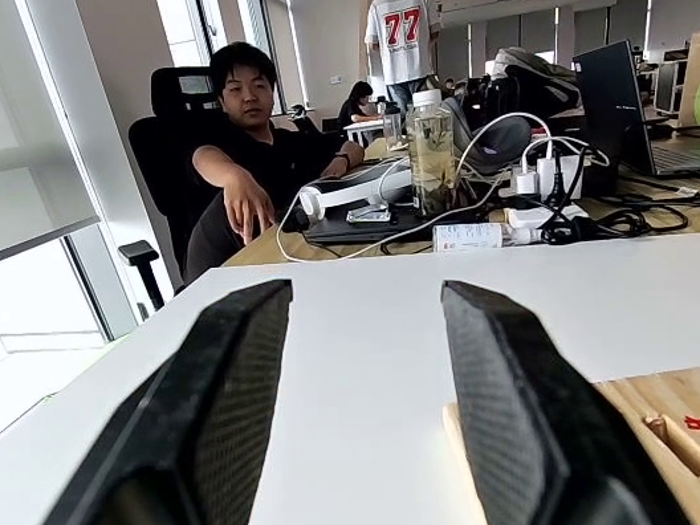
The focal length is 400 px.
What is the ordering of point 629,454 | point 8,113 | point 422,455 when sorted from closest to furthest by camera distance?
point 629,454 < point 422,455 < point 8,113

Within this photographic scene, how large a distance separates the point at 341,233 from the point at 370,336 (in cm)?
33.3

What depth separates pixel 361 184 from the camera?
76.7cm

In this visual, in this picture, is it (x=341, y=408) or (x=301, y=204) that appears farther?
(x=301, y=204)

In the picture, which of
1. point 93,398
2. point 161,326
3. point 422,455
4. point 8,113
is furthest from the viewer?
point 8,113

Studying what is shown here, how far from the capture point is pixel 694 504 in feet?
0.516

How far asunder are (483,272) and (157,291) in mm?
1159

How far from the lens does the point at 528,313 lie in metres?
0.071

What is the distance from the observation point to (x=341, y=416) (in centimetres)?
28.7

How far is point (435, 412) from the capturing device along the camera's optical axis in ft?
0.892

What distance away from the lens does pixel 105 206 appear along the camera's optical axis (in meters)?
1.598

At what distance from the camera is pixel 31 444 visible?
0.324 meters

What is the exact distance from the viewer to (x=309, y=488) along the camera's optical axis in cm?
23.4

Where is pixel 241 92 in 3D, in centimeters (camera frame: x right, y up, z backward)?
(-33.2, 52.5, -128.8)

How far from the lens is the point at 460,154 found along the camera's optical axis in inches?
25.96

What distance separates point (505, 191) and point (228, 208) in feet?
1.916

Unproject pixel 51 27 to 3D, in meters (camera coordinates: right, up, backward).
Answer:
(-0.967, 0.761, -1.366)

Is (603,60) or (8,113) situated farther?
(8,113)

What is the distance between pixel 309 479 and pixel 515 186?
56.3 centimetres

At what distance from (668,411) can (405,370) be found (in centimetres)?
17.3

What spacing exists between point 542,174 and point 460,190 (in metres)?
0.126

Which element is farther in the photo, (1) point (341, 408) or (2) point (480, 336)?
(1) point (341, 408)

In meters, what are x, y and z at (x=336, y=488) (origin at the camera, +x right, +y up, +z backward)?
(-0.008, -0.133, -0.230)
